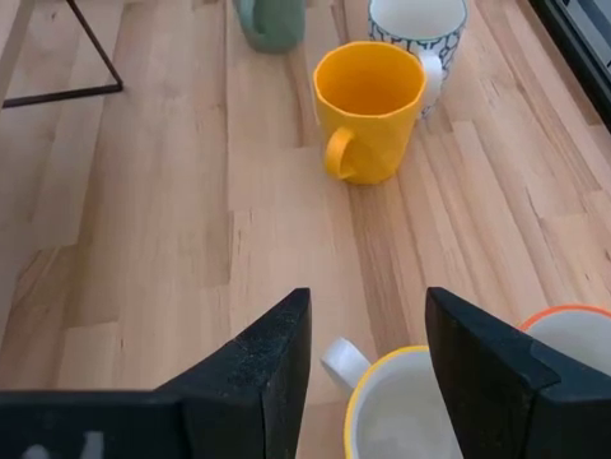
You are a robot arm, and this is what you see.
When a scanner sweeps this picture from top to bottom, does it reach the patterned white mug at (418, 24) earlier than the yellow-rimmed white mug at (397, 426)?
1. no
2. yes
2.

If you edit the photo so the orange-rimmed white mug at (587, 332) and the yellow-rimmed white mug at (397, 426) trade places, would the yellow-rimmed white mug at (397, 426) then be on the left or right of the orange-rimmed white mug at (587, 332)?
1. left
2. right
2.

If they were exactly equal in size, which would fill less of the frame: the orange-rimmed white mug at (587, 332) or the patterned white mug at (418, 24)?
1. the orange-rimmed white mug
2. the patterned white mug
2.

If this scene were split into depth-ordered layers for compositing, would the layer for the orange-rimmed white mug at (587, 332) sit below the layer for the patterned white mug at (418, 24)?
1. no
2. yes
1.

If you packed items into a bag while scanning the picture left to right, would the orange-rimmed white mug at (587, 332) go in after the yellow-rimmed white mug at (397, 426)?
1. yes
2. no
1.

Imagine arms parked at each side of the frame. Which arm, right or left, would need to stretch less to reach the patterned white mug at (418, 24)?
1. left
2. right
2.

